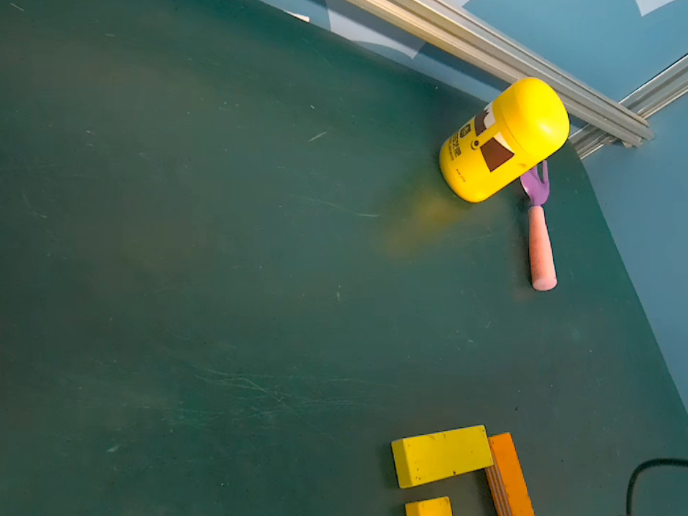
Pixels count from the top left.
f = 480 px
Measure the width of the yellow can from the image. 66 mm
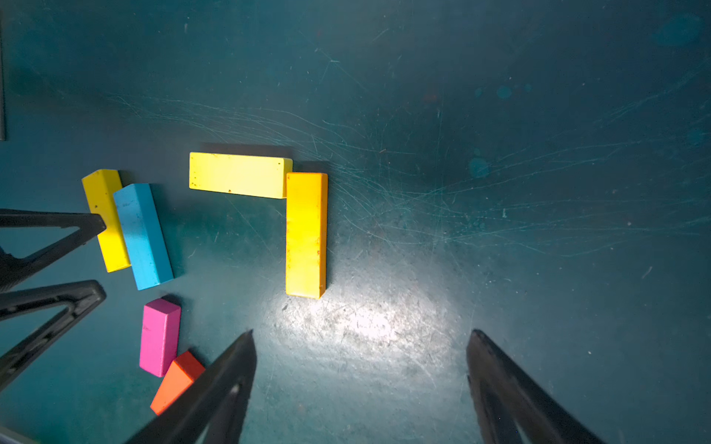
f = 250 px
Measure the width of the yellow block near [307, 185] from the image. 30 mm
